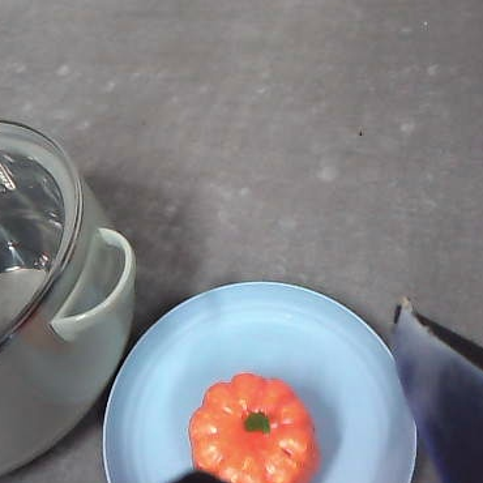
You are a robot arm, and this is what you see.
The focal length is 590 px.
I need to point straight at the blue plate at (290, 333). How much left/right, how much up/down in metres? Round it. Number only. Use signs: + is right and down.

[0.07, 0.17]

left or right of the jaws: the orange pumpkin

right

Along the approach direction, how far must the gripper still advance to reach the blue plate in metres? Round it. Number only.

0.25

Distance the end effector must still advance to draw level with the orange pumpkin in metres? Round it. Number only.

0.15

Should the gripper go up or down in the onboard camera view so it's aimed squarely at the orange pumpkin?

down

